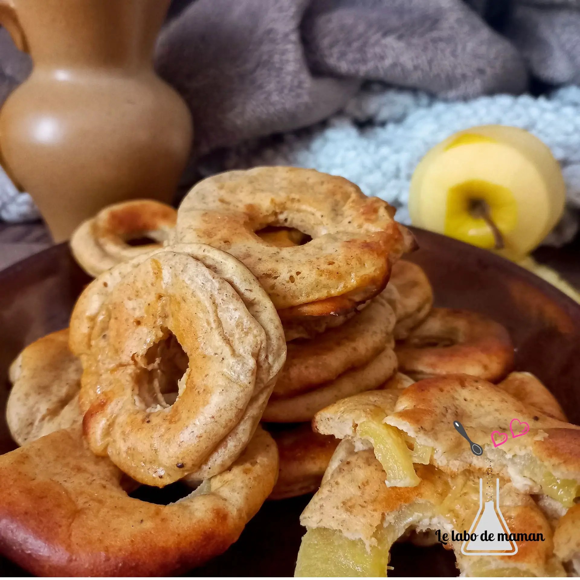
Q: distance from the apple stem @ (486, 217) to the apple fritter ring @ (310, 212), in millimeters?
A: 133 mm
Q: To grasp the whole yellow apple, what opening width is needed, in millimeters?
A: 72 mm
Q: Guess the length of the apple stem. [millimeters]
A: 27 mm
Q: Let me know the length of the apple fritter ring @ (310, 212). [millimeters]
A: 72 mm
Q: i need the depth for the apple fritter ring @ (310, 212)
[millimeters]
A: 294 mm
